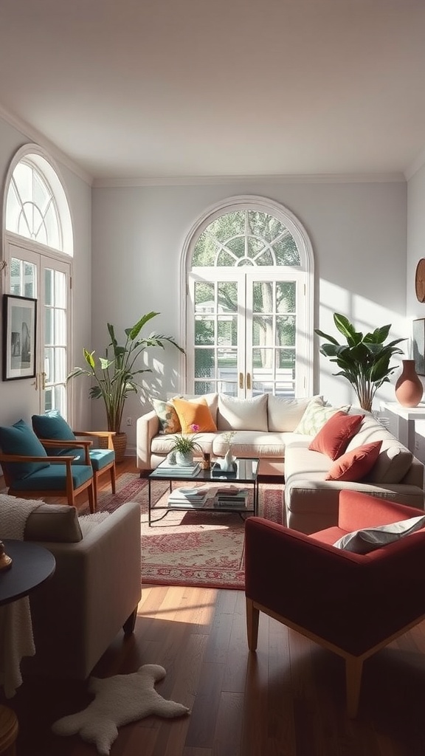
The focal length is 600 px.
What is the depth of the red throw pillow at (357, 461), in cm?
376.5
